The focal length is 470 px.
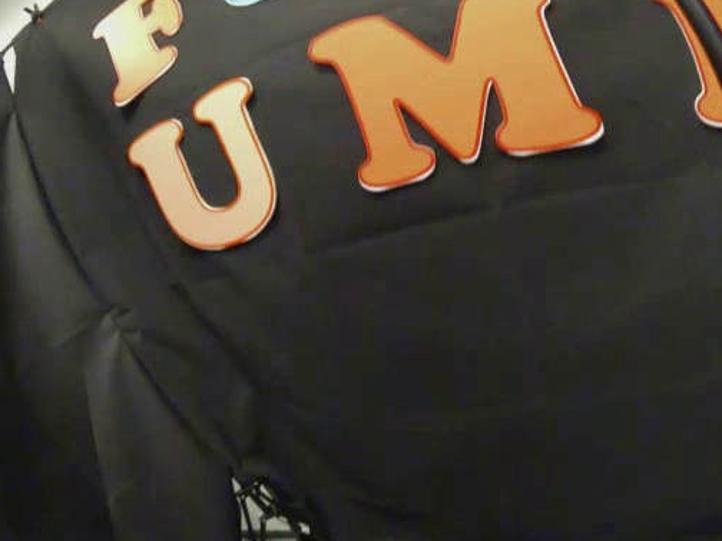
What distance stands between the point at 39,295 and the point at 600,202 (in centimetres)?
114.2

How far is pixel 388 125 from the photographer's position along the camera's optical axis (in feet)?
2.166

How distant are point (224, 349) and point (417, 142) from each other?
640mm

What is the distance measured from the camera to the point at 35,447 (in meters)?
0.838

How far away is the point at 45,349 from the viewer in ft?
2.839

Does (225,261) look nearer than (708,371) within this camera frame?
No

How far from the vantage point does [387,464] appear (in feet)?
2.811

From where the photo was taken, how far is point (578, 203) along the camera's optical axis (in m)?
0.601

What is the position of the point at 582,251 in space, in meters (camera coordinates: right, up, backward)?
(0.319, 0.042, -0.613)

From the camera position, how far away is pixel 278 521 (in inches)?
45.83

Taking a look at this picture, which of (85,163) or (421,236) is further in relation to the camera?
(85,163)

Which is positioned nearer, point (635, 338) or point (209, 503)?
point (635, 338)

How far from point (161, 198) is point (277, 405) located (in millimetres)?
556

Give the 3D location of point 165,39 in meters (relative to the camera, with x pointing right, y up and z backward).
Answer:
(-0.403, 0.565, -0.777)

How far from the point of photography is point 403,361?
0.764 m

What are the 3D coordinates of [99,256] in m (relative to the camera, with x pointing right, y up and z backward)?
(-0.603, 0.061, -0.941)

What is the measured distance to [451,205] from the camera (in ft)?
2.179

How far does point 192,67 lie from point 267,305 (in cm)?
55.1

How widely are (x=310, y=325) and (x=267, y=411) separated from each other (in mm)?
322

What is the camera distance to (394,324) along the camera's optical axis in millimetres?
747

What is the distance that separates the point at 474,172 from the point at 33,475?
123.1 centimetres

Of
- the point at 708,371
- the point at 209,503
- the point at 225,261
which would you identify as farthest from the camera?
the point at 209,503

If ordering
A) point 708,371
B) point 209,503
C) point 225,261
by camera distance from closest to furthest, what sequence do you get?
point 708,371
point 225,261
point 209,503
